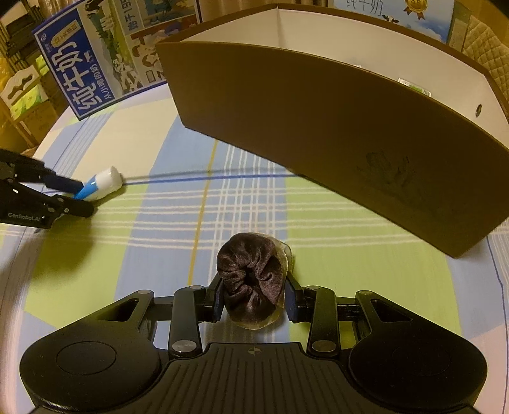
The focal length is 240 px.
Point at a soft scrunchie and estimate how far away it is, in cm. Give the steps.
Pixel: (253, 263)
Endpoints: (242, 326), (257, 233)
Apparent size = √((257 - 242)² + (326 - 233)²) = 94 px
Physical size ≈ 5.1 cm
Depth = focal length × physical size / apparent size = 240 × 5.1 / 94 = 13.0 cm
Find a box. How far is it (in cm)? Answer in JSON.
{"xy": [269, 79], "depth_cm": 15.1}
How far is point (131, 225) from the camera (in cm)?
21.4
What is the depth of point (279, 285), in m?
0.121
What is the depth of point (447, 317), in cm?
13.6
